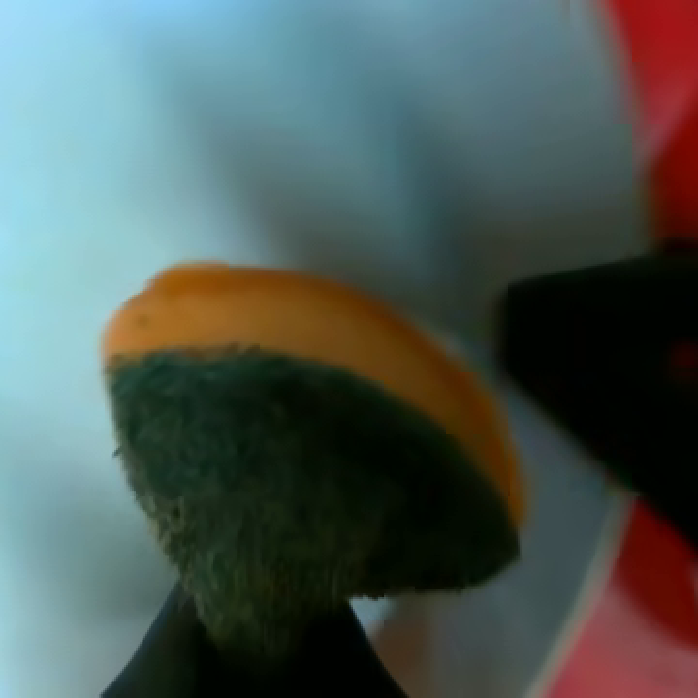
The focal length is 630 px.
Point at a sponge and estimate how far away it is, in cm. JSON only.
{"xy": [318, 452], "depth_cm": 7.0}
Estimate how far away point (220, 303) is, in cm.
8.4
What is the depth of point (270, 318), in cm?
8.1
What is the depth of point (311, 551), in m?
0.068
